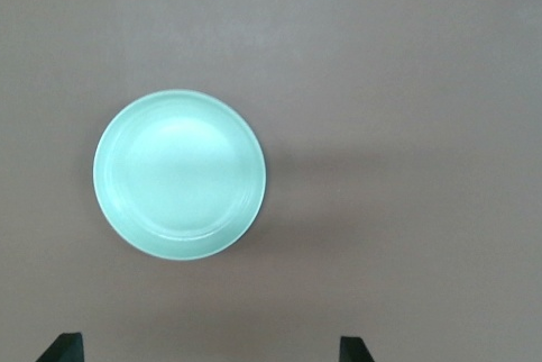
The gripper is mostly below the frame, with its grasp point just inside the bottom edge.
For the fingers to point right at the blue plate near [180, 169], the wrist-cam view says move up.
Compared with the fingertips, the blue plate sits off to the side by 6.2cm left.
The approach depth from the fingertips to the blue plate is about 36.1cm.
